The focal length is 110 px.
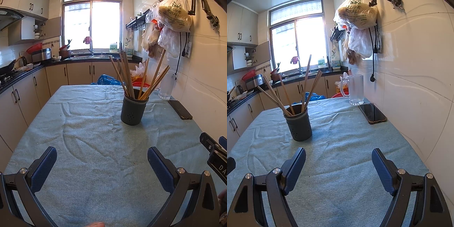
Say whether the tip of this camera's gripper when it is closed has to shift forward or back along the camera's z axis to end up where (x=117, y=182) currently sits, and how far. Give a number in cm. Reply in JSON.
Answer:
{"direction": "forward", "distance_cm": 6.6}

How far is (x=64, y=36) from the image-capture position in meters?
1.490

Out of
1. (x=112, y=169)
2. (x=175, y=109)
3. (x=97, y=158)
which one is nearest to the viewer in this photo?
(x=112, y=169)

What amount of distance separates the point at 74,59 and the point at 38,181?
5.117ft

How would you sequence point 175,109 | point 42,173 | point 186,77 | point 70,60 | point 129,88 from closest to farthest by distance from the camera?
point 42,173 < point 129,88 < point 175,109 < point 186,77 < point 70,60

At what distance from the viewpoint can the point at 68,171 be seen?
0.661ft

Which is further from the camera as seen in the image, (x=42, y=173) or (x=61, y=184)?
(x=61, y=184)

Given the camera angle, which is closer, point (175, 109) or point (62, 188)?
point (62, 188)

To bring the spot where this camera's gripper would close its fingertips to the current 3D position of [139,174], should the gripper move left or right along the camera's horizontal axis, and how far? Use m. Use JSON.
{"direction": "right", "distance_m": 0.076}

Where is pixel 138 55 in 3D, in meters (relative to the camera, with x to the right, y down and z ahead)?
(0.405, -0.895, 1.456)

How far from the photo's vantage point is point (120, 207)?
0.481 ft

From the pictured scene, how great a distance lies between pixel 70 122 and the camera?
0.338 m

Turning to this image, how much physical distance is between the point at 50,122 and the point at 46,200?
0.860 ft

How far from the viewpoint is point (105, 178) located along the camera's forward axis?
0.202 meters

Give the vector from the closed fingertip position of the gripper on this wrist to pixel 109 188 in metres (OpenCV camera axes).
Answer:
(0.009, 0.116, 0.052)

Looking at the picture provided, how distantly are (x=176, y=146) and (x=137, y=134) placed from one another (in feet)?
0.449

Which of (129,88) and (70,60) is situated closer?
(129,88)

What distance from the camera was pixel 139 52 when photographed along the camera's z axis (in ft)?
4.607

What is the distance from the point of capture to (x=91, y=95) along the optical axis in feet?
1.690

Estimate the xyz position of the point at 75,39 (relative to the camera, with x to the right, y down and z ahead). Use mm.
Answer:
(-683, -1409, 1591)

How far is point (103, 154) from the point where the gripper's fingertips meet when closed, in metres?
0.141

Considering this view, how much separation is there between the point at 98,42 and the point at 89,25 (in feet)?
1.291

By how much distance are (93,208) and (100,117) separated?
285mm

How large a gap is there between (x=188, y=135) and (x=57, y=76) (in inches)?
64.85

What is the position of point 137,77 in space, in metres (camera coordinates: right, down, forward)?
(0.297, -0.438, 1.254)

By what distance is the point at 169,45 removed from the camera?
0.597 meters

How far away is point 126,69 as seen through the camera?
0.835 ft
